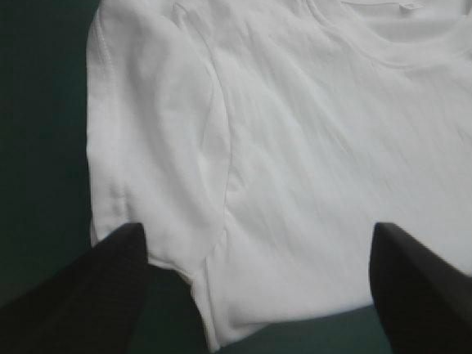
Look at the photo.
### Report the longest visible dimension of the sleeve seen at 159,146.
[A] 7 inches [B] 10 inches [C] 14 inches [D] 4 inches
A

